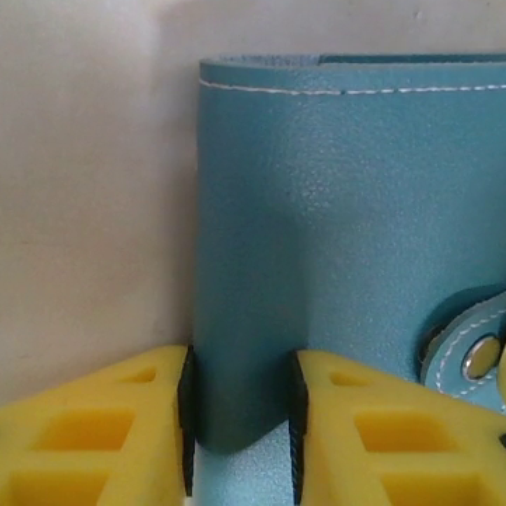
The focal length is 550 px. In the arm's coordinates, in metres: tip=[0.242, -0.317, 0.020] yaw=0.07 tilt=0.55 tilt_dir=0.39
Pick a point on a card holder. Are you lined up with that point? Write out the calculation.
Card holder: pixel (390, 212)
Spot straight below the gripper: (244, 375)
Error right in the picture ≈ 0.020 m
Error up in the picture ≈ 0.029 m
Picture right, in the arm's axes = (cos(yaw), sin(yaw)) = (cos(0.07), sin(0.07)) = (0.998, 0.070)
Picture up, in the arm's axes = (-sin(yaw), cos(yaw)) = (-0.070, 0.998)
Move = error right · picture right + error up · picture up = 0.020 · (0.998, 0.070) + 0.029 · (-0.070, 0.998) = (0.018, 0.030) m
New position = tip + move = (0.242, -0.317) + (0.018, 0.030) = (0.260, -0.287) m
Distance to move = √(0.018² + 0.030²) = 0.035 m
Lined up (within 0.02 m)? 0.035 ≥ 0.02, so no
